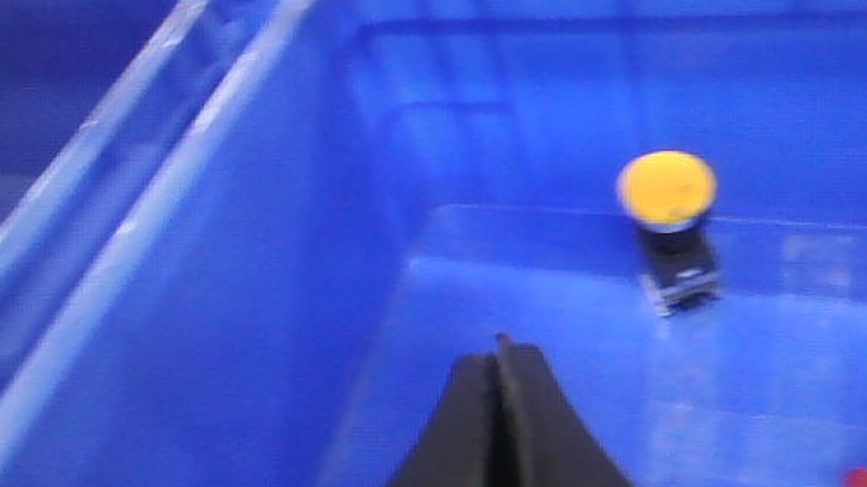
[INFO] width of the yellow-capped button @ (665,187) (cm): 3.7
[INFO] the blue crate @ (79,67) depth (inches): 17.2
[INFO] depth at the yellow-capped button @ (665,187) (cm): 33.1
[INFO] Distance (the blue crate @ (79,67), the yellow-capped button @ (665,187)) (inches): 12.1
